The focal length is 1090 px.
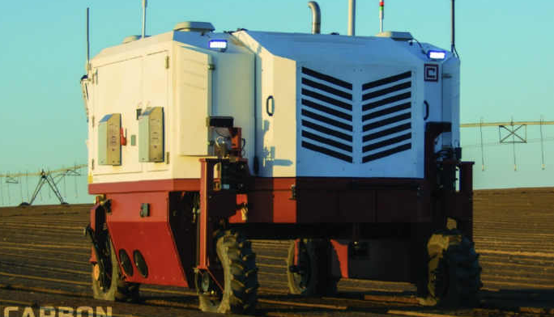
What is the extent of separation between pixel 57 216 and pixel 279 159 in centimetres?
3788

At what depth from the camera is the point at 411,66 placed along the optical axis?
43.1 ft

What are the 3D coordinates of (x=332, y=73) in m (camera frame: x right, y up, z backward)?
(0.65, 1.00, -12.74)

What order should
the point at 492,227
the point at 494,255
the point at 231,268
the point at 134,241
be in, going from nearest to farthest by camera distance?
1. the point at 231,268
2. the point at 134,241
3. the point at 494,255
4. the point at 492,227

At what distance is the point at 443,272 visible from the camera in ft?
42.6

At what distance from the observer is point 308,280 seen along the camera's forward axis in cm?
1619

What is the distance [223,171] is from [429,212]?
102 inches

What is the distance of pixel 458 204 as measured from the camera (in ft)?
44.5

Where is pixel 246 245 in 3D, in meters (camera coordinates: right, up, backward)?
(-0.34, -0.98, -12.27)

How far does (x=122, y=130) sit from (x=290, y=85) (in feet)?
10.4

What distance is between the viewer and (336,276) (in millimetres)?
14913

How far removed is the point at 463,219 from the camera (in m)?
13.6

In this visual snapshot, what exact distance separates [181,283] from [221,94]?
7.91 feet

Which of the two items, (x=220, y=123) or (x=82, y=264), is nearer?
(x=220, y=123)

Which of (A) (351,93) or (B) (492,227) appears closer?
(A) (351,93)

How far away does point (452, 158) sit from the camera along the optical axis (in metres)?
13.5

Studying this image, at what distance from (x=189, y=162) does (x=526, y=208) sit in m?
31.2

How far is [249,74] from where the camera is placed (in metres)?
13.1

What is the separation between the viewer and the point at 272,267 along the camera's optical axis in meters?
20.9

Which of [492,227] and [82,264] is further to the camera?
[492,227]

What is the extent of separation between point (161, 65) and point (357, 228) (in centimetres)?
321

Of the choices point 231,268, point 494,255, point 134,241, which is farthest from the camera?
point 494,255

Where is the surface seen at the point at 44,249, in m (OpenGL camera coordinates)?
(-6.04, -2.36, -28.68)
